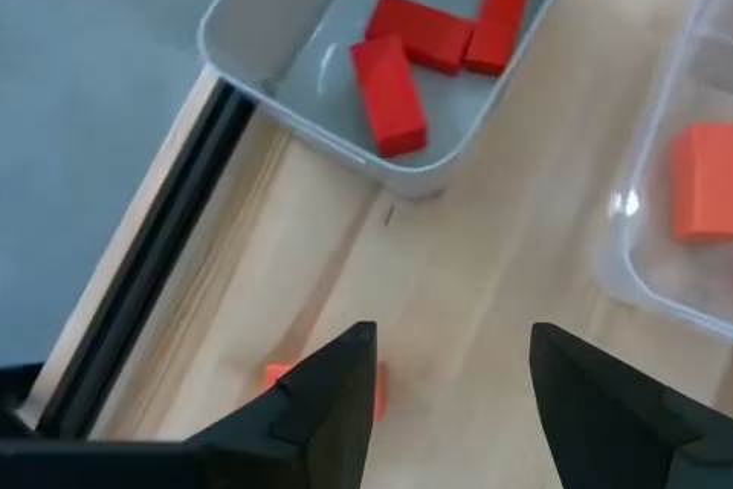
<question>Tell me if the crimson block at (x=490, y=40) is on the left or right side of the fingertips as seen in the image.</question>
<answer>Right</answer>
<question>Which sideways direction, as seen in the image, moves the gripper away from the red block at (x=388, y=89)?</question>
<answer>Right</answer>
